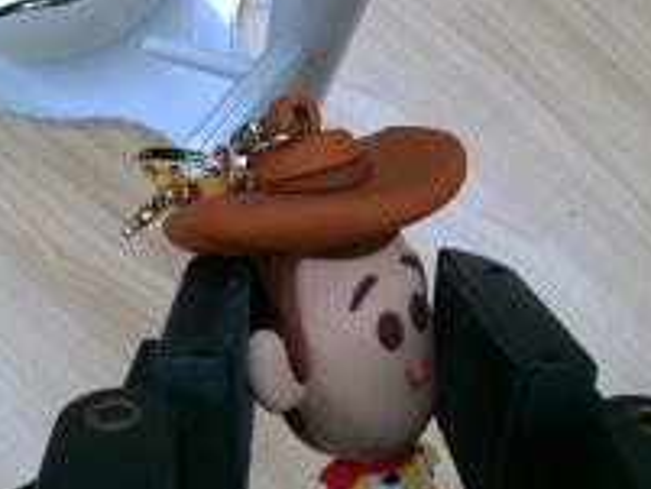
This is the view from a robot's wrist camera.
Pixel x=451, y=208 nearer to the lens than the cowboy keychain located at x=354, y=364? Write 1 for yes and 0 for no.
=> 0
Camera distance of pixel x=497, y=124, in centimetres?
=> It's about 37.2 centimetres away.
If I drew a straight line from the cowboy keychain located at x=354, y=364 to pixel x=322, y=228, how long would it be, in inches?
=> My estimate is 0.7 inches.
